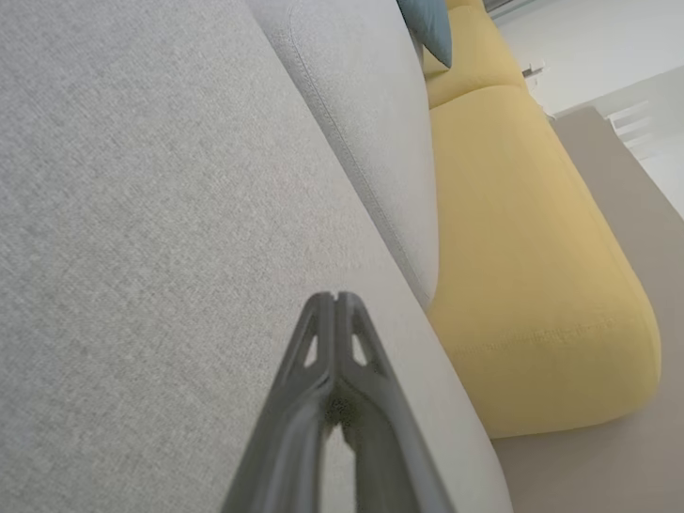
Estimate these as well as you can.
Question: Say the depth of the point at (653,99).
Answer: Its depth is about 176.7 centimeters.

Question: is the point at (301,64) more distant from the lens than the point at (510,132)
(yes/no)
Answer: no

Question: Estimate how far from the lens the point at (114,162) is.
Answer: 18.6 centimeters, roughly.

